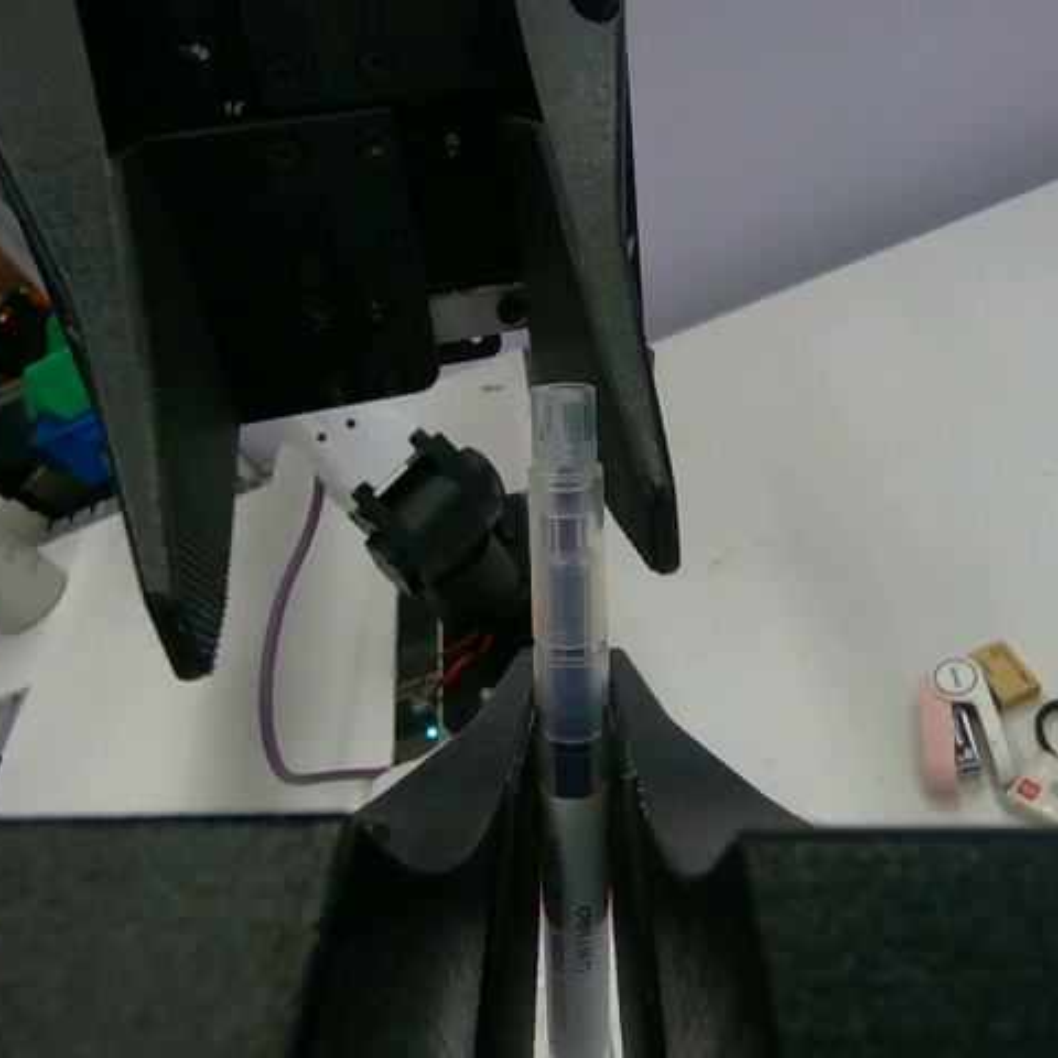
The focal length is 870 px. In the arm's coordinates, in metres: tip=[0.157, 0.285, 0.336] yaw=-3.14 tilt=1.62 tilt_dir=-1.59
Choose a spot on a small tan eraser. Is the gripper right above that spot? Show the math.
Small tan eraser: pixel (1003, 668)
Where the gripper would land: (864, 1056)
Offset right in the image: about 0.108 m
Offset up in the image: about 0.166 m
Image right, in the arm's axes = (cos(yaw), sin(yaw)) = (cos(-3.14), sin(-3.14)) = (-1.000, -0.002)
Image up, in the arm's axes = (-sin(yaw), cos(yaw)) = (0.002, -1.000)
Move = offset right * image right + offset up * image up = 0.108 * (-1.000, -0.002) + 0.166 * (0.002, -1.000) = (-0.108, -0.166) m
New position = tip + move = (0.157, 0.285) + (-0.108, -0.166) = (0.049, 0.119) m
Length of the move = sqrt((-0.108)^2 + (-0.166)^2) = 0.198 m
Lined up (within 0.02 m)? 0.198 >= 0.02, so no
